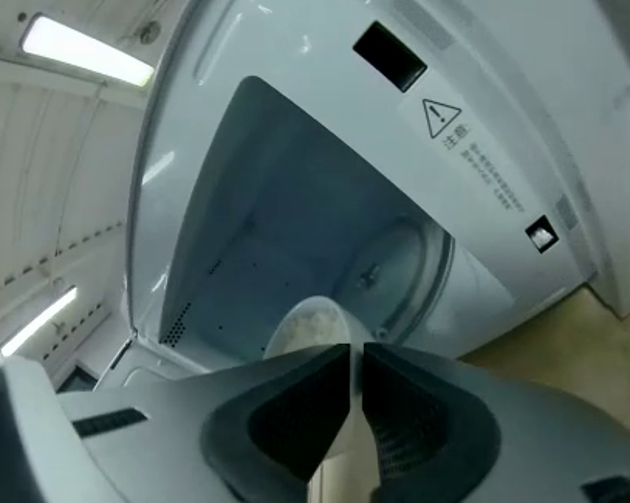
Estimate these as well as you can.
Q: Quick check: how far is the spot at pixel (423, 226) from the spot at pixel (362, 71)? Use inches. Number only.
A: 8.3
Q: Please tell me the depth of the spot at pixel (390, 160) as seen from the camera. Use inches. Number only.
A: 3.2
Q: How far from the camera would you say the spot at pixel (263, 25) is? Use inches. Number only.
A: 2.3
Q: The spot at pixel (423, 226) vs the spot at pixel (160, 318): is the first one nearer the camera?
A: no
Q: Say which is nearer to the lens: the spot at pixel (245, 254) or the spot at pixel (390, 308).
A: spot at pixel (390, 308)
Q: Determine the distance from the spot at pixel (390, 308) to the spot at pixel (160, 318). Use inches. Number only.
A: 8.6
Q: I want to know how far the spot at pixel (362, 71) is from the camera. Use inches. Number only.
A: 2.5
Q: Using depth, how far is the spot at pixel (245, 254) from the spot at pixel (263, 25)? Use inches. Number only.
A: 14.5
